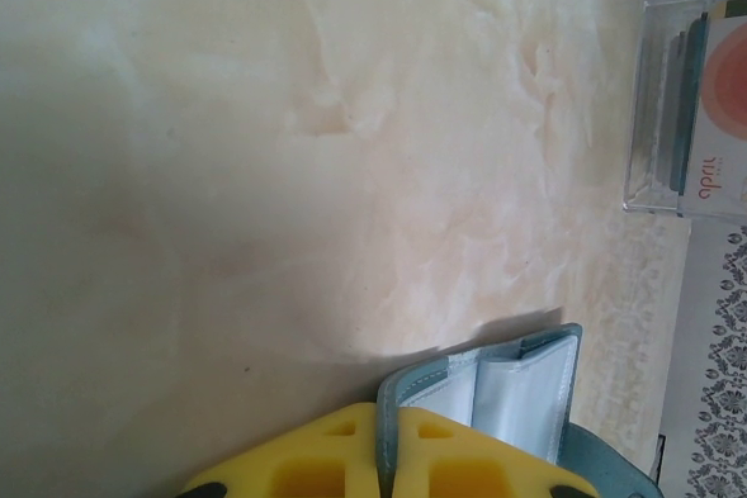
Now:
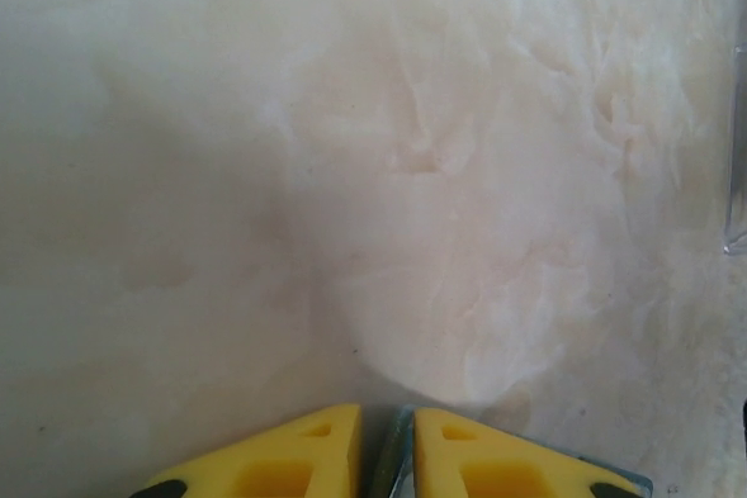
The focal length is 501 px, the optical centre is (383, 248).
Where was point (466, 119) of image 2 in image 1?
[383, 65]
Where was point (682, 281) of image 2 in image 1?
[588, 240]
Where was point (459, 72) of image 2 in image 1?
[375, 3]
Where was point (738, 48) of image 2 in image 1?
[647, 2]
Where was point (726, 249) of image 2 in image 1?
[624, 205]
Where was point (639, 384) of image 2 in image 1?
hidden
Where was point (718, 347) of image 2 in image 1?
[612, 300]
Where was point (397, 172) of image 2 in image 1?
[297, 134]
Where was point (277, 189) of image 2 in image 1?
[118, 162]
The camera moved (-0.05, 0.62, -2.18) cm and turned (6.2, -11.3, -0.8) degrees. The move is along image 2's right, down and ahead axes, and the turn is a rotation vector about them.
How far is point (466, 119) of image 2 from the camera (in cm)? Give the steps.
Match in image 1: (383, 65)
Lens distortion: small
Without the rotation = (383, 65) rotated by (-6.2, 11.3, 0.8) degrees = (484, 122)
Disparity in x = 484 - 466 = 18 px
Pixels from centre = 484 - 383 = 101 px
Depth = (focal length * move right - pixels from centre * move ahead) / disparity = (501 * (-0.05) - 101 * (-2.18)) / 18 = (-25.05 - (-220.18)) / 18 = 195.13 / 18 = 10.8 cm
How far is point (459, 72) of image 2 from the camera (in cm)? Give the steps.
Match in image 1: (375, 3)
Lens distortion: small
Without the rotation = (375, 3) rotated by (-6.2, 11.3, 0.8) degrees = (476, 64)
Disparity in x = 476 - 459 = 17 px
Pixels from centre = 476 - 383 = 93 px
Depth = (focal length * move right - pixels from centre * move ahead) / disparity = (501 * (-0.05) - 93 * (-2.18)) / 17 = (-25.05 - (-202.74)) / 17 = 177.69 / 17 = 10.5 cm
